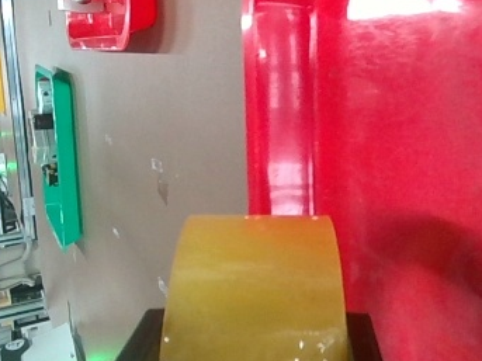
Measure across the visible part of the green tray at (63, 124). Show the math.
Actual span ≈ 31.7 cm
Edges: (53, 72), (66, 246)
Span in pixels = √((66 - 53)² + (246 - 72)²) = 174 px
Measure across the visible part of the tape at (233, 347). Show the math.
Actual span ≈ 4.5 cm
Edges: (162, 347), (346, 347)
Span in pixels = 346 - 162 = 184 px
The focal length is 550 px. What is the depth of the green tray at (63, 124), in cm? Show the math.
Depth = focal length · actual span / span in pixels = 550 · 31.7 / 174 = 100.2 cm
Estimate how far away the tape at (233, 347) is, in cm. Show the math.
Depth = focal length · actual span / span in pixels = 550 · 4.5 / 184 = 13.5 cm
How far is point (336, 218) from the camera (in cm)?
27.5
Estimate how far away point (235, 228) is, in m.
0.166
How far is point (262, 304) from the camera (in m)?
0.141
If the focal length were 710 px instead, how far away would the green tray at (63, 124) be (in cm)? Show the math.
Depth = focal length · actual span / span in pixels = 710 · 31.7 / 174 = 129.4 cm
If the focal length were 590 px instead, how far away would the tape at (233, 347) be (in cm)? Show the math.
Depth = focal length · actual span / span in pixels = 590 · 4.5 / 184 = 14.4 cm
